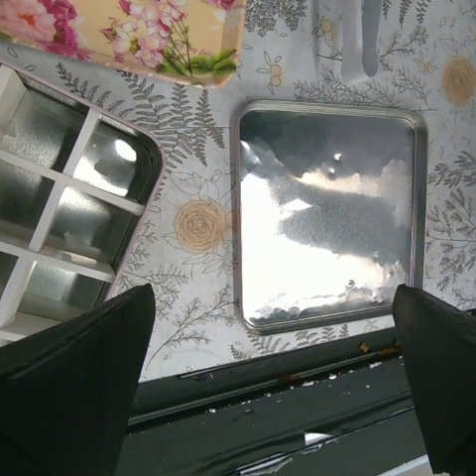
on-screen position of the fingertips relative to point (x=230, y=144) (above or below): below
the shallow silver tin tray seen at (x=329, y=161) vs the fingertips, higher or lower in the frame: higher
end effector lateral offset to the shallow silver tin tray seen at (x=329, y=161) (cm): right 4.4
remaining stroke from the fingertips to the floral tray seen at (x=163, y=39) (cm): 21.5
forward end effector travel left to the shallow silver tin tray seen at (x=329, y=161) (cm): 20.5
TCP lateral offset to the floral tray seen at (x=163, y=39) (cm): left 8.0
